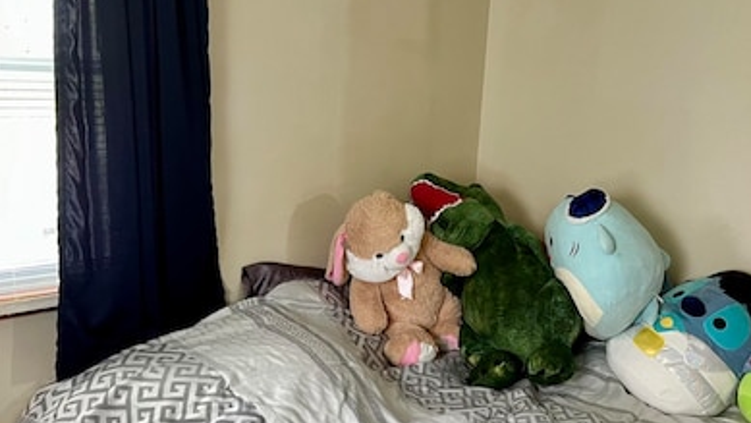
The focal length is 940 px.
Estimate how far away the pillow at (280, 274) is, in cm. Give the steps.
Edge pixels: (240, 291), (324, 269)
Real size ≈ 23.8 cm
Apparent size = √((324 - 240)² + (291 - 269)²) = 87 px
Distance = focal length · real size / apparent size = 940 · 23.8 / 87 = 257.1 cm
